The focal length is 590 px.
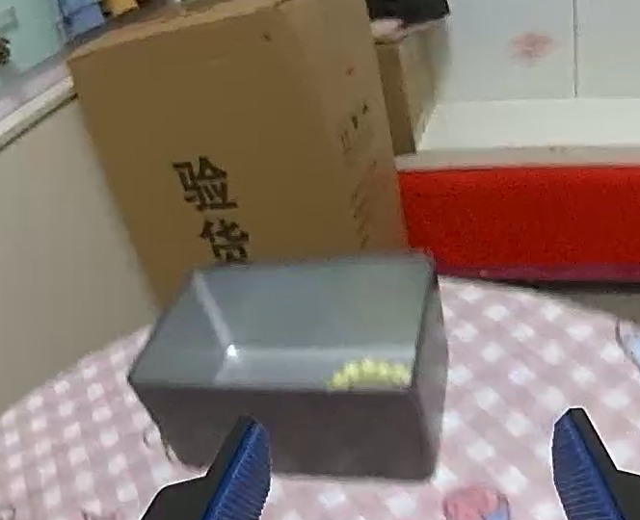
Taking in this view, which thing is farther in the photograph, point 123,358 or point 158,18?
point 158,18

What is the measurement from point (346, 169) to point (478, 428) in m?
0.71

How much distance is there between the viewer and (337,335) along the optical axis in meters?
0.35

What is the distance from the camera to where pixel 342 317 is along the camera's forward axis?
0.34 m

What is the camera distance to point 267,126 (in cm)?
88.6

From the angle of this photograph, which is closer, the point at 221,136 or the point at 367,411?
the point at 367,411

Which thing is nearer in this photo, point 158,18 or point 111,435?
point 111,435

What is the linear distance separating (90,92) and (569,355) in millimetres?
911

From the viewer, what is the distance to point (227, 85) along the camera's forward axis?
858 millimetres

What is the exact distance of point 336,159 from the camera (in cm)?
92.5

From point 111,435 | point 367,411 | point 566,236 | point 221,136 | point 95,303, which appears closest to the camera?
point 367,411

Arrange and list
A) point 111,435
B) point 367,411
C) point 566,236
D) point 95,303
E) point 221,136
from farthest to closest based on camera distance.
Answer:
point 566,236
point 95,303
point 221,136
point 111,435
point 367,411

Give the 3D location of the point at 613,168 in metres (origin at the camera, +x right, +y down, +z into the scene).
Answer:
(0.611, -0.201, 1.138)

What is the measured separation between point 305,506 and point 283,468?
0.076 feet

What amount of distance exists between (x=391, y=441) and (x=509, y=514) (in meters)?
0.06

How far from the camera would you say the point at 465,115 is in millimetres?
1412

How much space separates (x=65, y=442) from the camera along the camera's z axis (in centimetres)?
35.0

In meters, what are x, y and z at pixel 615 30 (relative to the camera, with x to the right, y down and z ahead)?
(0.706, -0.579, 1.260)

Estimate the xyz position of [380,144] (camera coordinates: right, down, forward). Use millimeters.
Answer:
(111, -219, 1115)

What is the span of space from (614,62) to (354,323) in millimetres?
1314

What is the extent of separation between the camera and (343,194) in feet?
3.14

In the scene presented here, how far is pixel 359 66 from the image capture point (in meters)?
1.00

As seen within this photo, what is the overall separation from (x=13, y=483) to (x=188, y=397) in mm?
170
